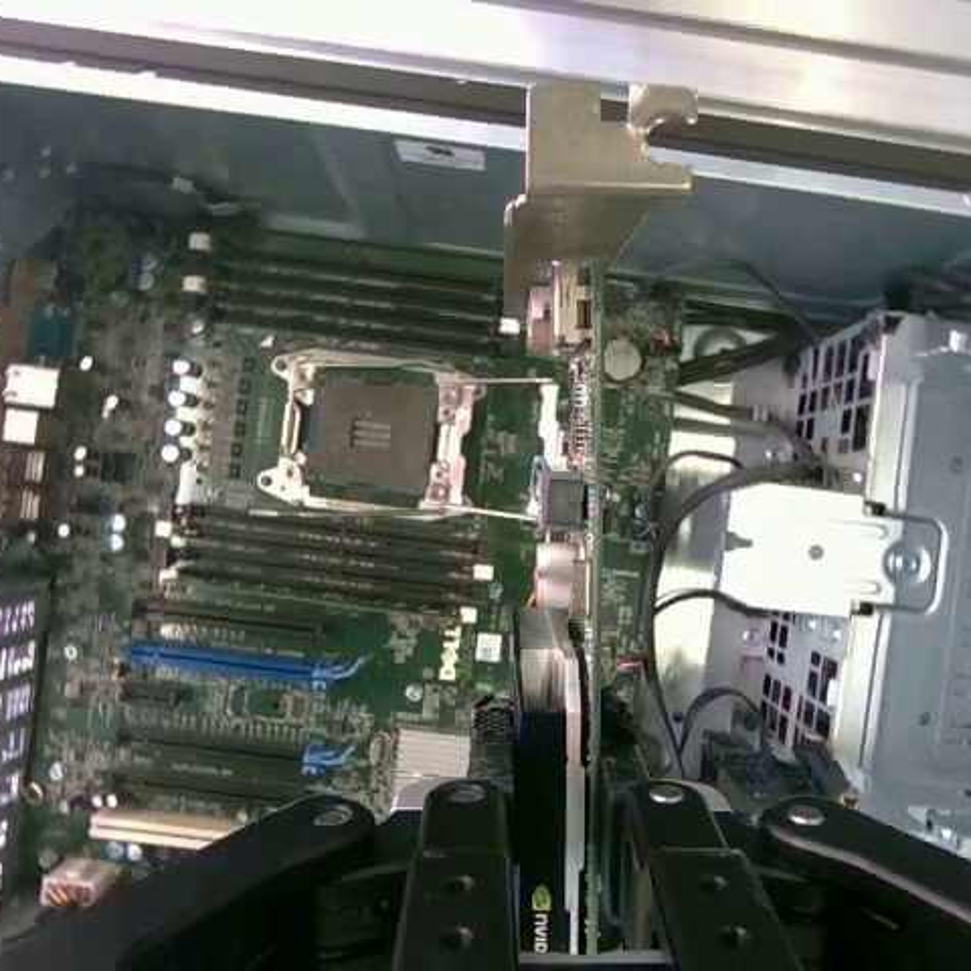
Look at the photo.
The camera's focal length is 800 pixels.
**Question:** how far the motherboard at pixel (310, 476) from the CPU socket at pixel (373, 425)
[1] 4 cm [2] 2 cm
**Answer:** [1] 4 cm

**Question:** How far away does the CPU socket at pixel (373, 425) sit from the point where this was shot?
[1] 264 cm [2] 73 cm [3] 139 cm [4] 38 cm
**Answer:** [4] 38 cm

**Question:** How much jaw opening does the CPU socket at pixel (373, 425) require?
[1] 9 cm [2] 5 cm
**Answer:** [1] 9 cm

